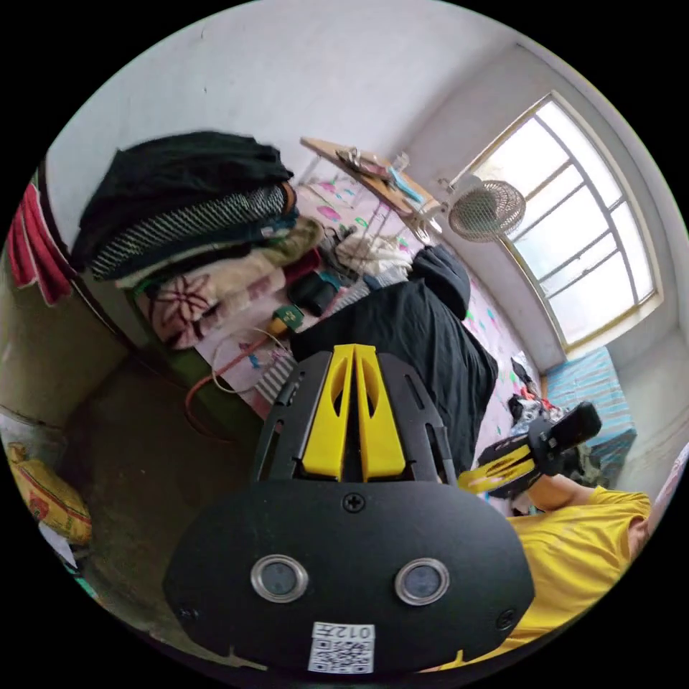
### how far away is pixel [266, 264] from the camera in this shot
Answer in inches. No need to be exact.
22 inches.

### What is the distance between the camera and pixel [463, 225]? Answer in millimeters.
590 millimeters.

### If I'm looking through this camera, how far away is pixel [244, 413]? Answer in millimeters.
531 millimeters.

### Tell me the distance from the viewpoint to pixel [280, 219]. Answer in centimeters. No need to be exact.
50 centimeters.

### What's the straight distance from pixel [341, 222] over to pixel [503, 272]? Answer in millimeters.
2406 millimeters.

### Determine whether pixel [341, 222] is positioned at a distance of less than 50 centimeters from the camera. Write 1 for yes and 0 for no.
0

